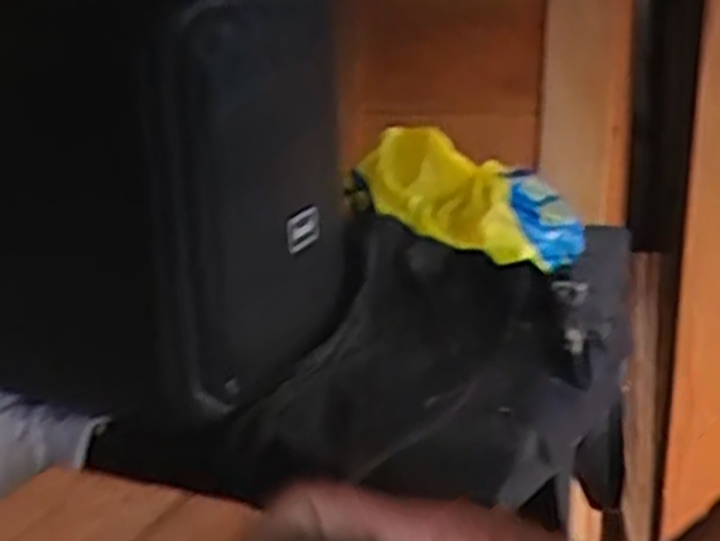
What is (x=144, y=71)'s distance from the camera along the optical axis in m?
0.645

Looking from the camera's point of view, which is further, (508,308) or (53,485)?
(508,308)

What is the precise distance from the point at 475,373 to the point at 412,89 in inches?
31.44

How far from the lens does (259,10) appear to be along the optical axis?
2.269ft

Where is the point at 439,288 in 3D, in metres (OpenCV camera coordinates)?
(0.073, 0.016, 0.916)

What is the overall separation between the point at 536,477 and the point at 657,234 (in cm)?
139.8

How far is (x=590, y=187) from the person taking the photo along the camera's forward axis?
171.4 centimetres

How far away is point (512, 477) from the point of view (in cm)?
70.6

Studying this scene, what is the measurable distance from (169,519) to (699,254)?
140.1 centimetres

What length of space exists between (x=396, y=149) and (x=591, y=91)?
2.426 ft

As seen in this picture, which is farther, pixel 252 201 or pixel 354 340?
pixel 354 340

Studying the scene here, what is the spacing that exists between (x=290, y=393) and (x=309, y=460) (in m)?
0.053

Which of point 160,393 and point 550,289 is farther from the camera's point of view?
point 550,289

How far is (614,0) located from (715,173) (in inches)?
13.75

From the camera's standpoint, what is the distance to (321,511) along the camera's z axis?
291 mm

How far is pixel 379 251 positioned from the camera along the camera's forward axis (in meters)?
0.942

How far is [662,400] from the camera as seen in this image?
1.804 meters

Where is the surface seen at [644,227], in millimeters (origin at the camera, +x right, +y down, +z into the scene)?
(586, -89, 2044)

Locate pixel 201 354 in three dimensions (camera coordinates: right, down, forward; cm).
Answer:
(-11.7, 6.2, 73.6)

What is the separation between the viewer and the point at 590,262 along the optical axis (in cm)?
111.1

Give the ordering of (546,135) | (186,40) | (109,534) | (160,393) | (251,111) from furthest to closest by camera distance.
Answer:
(546,135) → (160,393) → (251,111) → (186,40) → (109,534)

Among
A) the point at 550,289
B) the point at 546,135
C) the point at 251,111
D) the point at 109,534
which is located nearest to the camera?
the point at 109,534

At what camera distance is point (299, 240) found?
791 mm
